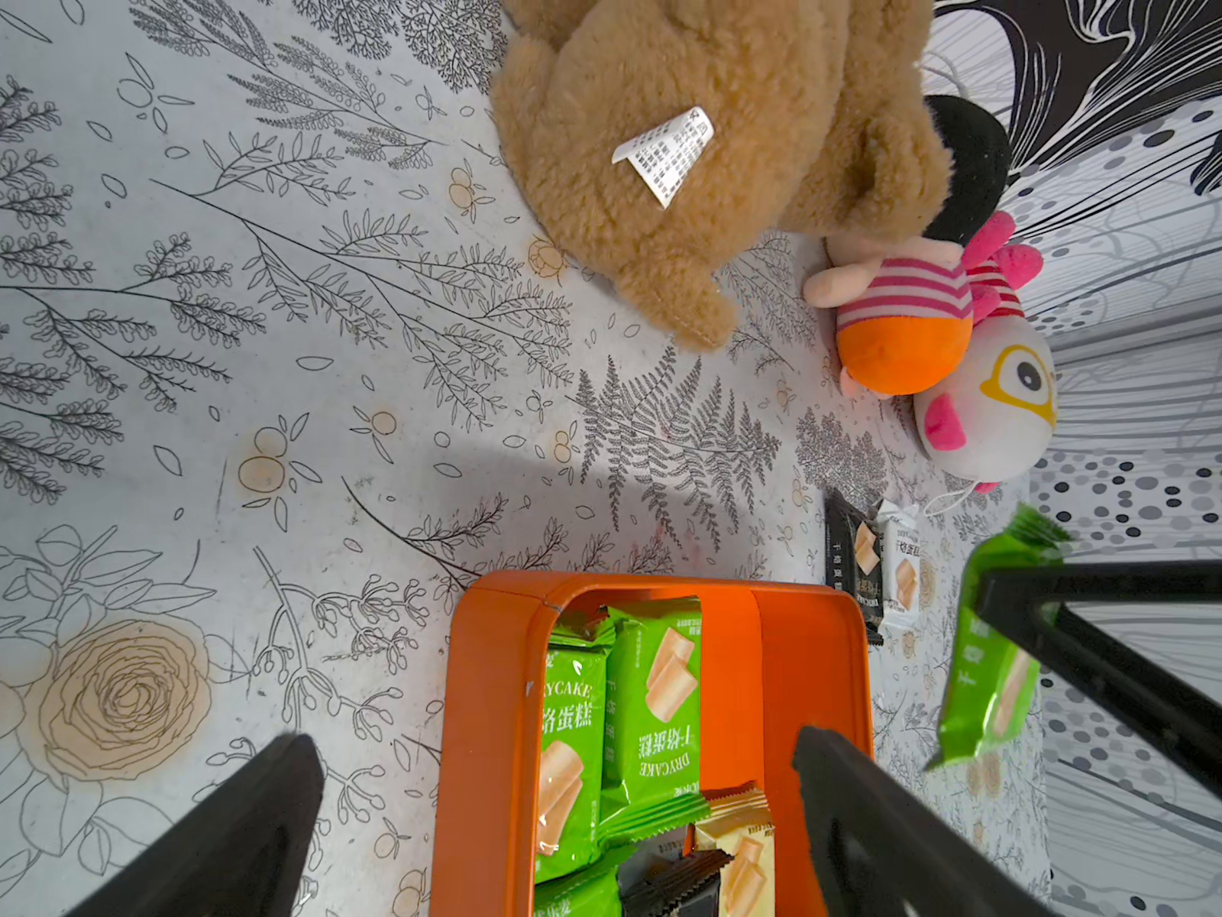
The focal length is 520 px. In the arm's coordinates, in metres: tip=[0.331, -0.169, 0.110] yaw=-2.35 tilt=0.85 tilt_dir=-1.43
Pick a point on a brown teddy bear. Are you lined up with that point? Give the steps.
Brown teddy bear: at (703, 55)
Where the gripper would land if it went straight down: (379, 663)
Gap right in the picture ≈ 0.062 m
Gap up in the picture ≈ 0.179 m
Picture right, in the arm's axes = (cos(yaw), sin(yaw)) = (cos(-2.35), sin(-2.35)) = (-0.703, -0.711)
Picture up, in the arm's axes = (-sin(yaw), cos(yaw)) = (0.711, -0.703)
Move = gap right × picture right + gap up × picture up = 0.062 × (-0.703, -0.711) + 0.179 × (0.711, -0.703) = (0.084, -0.170) m
New position = tip + move = (0.331, -0.169) + (0.084, -0.170) = (0.415, -0.339) m
Distance to move = √(0.084² + (-0.170)²) = 0.190 m
Lined up (within 0.02 m)? 0.190 ≥ 0.02, so no
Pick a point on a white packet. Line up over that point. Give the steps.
White packet: at (897, 517)
Where the gripper would land if it went straight down: (379, 663)
Gap right in the picture ≈ 0.360 m
Gap up in the picture ≈ 0.061 m
Picture right, in the arm's axes = (cos(yaw), sin(yaw)) = (cos(-2.35), sin(-2.35)) = (-0.703, -0.711)
Picture up, in the arm's axes = (-sin(yaw), cos(yaw)) = (0.711, -0.703)
Move = gap right × picture right + gap up × picture up = 0.360 × (-0.703, -0.711) + 0.061 × (0.711, -0.703) = (-0.210, -0.299) m
New position = tip + move = (0.331, -0.169) + (-0.210, -0.299) = (0.121, -0.468) m
Distance to move = √((-0.210)² + (-0.299)²) = 0.365 m
Lined up before moving (within 0.02 m)? 0.365 ≥ 0.02, so no
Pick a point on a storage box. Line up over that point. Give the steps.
Storage box: at (784, 647)
Where the gripper would land if it went straight down: (379, 663)
Gap right in the picture ≈ 0.209 m
Gap up in the picture ≈ -0.010 m (measured parallel to the ground, though from here the point appears above the landing spot)
Picture right, in the arm's axes = (cos(yaw), sin(yaw)) = (cos(-2.35), sin(-2.35)) = (-0.703, -0.711)
Picture up, in the arm's axes = (-sin(yaw), cos(yaw)) = (0.711, -0.703)
Move = gap right × picture right + gap up × picture up = 0.209 × (-0.703, -0.711) + (-0.010) × (0.711, -0.703) = (-0.154, -0.142) m
New position = tip + move = (0.331, -0.169) + (-0.154, -0.142) = (0.177, -0.311) m
Distance to move = √((-0.154)² + (-0.142)²) = 0.209 m
Lined up before moving (within 0.02 m)? 0.209 ≥ 0.02, so no
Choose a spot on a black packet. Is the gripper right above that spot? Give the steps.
Black packet: at (855, 571)
Where the gripper would land if it went straight down: (379, 663)
Gap right in the picture ≈ 0.291 m
Gap up in the picture ≈ 0.026 m
Picture right, in the arm's axes = (cos(yaw), sin(yaw)) = (cos(-2.35), sin(-2.35)) = (-0.703, -0.711)
Picture up, in the arm's axes = (-sin(yaw), cos(yaw)) = (0.711, -0.703)
Move = gap right × picture right + gap up × picture up = 0.291 × (-0.703, -0.711) + 0.026 × (0.711, -0.703) = (-0.186, -0.225) m
New position = tip + move = (0.331, -0.169) + (-0.186, -0.225) = (0.145, -0.394) m
Distance to move = √((-0.186)² + (-0.225)²) = 0.292 m
Lined up (within 0.02 m)? 0.292 ≥ 0.02, so no
